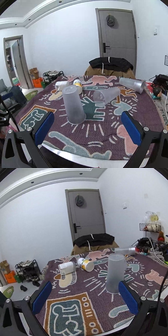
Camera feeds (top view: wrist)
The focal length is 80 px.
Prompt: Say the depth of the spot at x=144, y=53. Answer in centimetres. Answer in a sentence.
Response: The spot at x=144, y=53 has a depth from the camera of 109.9 cm.

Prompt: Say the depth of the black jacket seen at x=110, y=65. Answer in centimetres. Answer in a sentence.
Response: The black jacket seen at x=110, y=65 has a depth from the camera of 82.4 cm.

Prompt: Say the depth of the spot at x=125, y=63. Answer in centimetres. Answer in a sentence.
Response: The spot at x=125, y=63 has a depth from the camera of 71.9 cm.

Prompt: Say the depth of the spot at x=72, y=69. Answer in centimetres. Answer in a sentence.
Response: The spot at x=72, y=69 has a depth from the camera of 211.1 cm.

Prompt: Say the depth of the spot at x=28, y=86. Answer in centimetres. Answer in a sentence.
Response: The spot at x=28, y=86 has a depth from the camera of 261.1 cm.

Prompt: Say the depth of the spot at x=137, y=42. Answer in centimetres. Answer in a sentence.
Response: The spot at x=137, y=42 has a depth from the camera of 131.3 cm.

